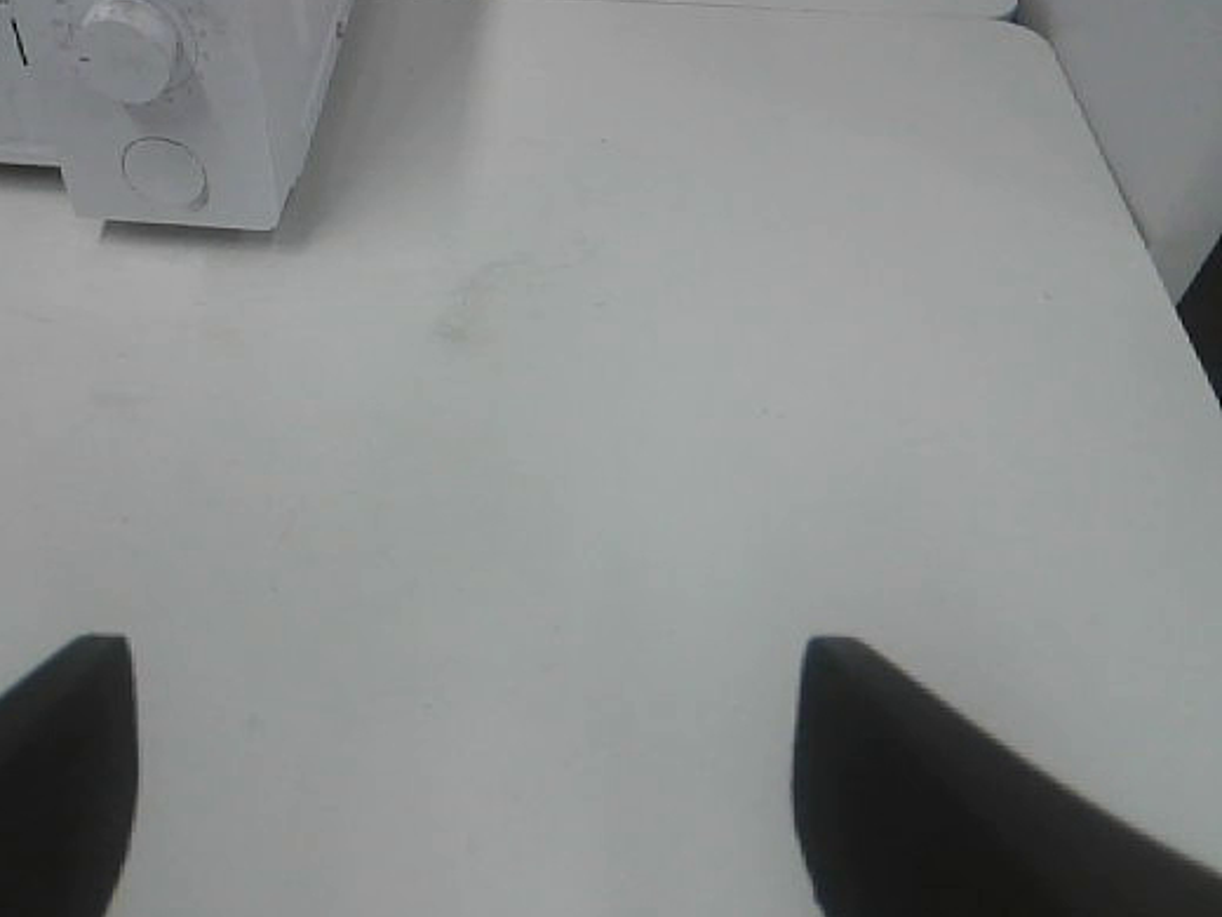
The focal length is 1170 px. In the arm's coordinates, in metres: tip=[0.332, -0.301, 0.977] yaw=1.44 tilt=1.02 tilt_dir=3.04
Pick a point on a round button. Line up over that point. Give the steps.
Round button: at (128, 38)
Going straight down, the gripper lands: below the picture
Offset right in the picture ≈ -0.129 m
Offset up in the picture ≈ 0.330 m
Picture right, in the arm's axes = (cos(yaw), sin(yaw)) = (cos(1.44), sin(1.44)) = (0.130, 0.991)
Picture up, in the arm's axes = (-sin(yaw), cos(yaw)) = (-0.991, 0.130)
Move = offset right · picture right + offset up · picture up = -0.129 · (0.130, 0.991) + 0.330 · (-0.991, 0.130) = (-0.344, -0.085) m
New position = tip + move = (0.332, -0.301) + (-0.344, -0.085) = (-0.012, -0.386) m
Length of the move = √((-0.344)² + (-0.085)²) = 0.354 m
Lined up before the move (within 0.02 m)? 0.354 ≥ 0.02, so no
